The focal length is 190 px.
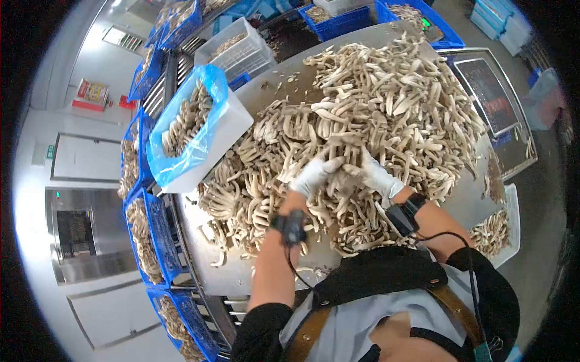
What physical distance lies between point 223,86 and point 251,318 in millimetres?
570

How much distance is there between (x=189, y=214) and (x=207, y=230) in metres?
0.187

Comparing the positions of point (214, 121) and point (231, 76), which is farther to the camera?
point (231, 76)

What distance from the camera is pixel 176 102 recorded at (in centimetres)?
59.2

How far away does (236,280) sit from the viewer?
0.745 meters

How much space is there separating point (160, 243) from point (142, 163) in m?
0.467

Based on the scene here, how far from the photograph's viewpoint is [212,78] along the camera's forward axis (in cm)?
48.9

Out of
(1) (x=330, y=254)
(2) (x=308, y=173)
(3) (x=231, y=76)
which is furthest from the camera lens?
(3) (x=231, y=76)

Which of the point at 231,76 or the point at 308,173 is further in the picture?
the point at 231,76

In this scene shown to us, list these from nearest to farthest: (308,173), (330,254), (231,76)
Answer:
(308,173)
(330,254)
(231,76)

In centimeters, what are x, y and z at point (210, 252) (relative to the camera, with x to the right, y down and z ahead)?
(-37.4, 32.9, 76.5)

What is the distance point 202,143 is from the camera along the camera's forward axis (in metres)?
0.480

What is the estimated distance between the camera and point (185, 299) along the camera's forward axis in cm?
76.1

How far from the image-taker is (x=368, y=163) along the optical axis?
0.405 metres

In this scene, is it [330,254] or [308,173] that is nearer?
[308,173]

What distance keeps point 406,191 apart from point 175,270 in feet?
3.774

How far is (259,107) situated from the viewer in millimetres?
720

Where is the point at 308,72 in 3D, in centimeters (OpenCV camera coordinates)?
(6.8, -43.3, 64.4)

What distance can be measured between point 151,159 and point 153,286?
790 mm

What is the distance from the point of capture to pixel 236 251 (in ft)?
2.370

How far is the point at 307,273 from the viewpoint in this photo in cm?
58.4

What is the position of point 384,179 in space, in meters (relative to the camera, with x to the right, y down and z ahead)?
(0.211, -0.004, 0.377)

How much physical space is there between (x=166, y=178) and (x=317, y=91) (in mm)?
615
